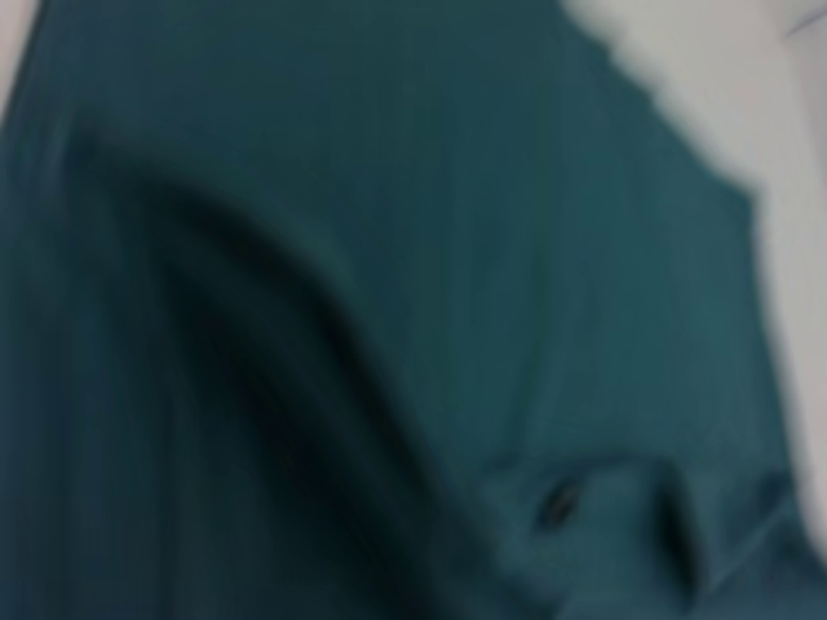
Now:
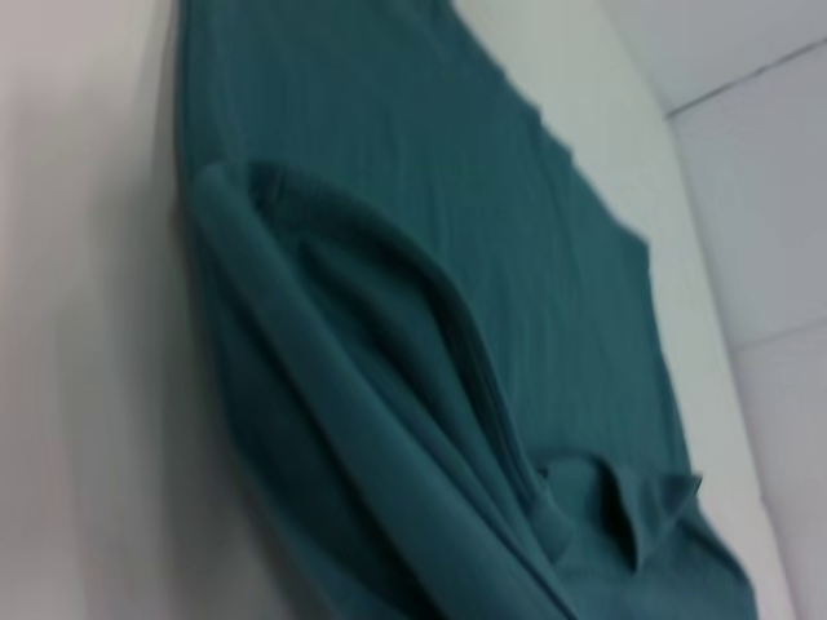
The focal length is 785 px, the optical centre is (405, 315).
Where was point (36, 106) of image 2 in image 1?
out of view
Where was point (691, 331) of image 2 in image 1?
[815, 292]
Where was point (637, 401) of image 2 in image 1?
[733, 389]
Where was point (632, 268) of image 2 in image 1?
[732, 228]
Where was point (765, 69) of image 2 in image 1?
out of view
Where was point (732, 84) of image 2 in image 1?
out of view
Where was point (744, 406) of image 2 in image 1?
out of view
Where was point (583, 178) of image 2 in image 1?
[666, 130]
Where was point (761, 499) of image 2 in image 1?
out of view
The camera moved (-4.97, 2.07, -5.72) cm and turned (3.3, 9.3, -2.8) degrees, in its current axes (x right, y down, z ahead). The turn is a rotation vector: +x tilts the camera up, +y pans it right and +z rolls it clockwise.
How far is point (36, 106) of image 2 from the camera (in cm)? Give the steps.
Same point in image 1: out of view, so can't triangulate
Estimated depth ≈ 21.2 cm
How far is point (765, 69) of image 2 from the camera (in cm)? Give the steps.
Same point in image 1: out of view, so can't triangulate
Estimated depth ≈ 106.9 cm
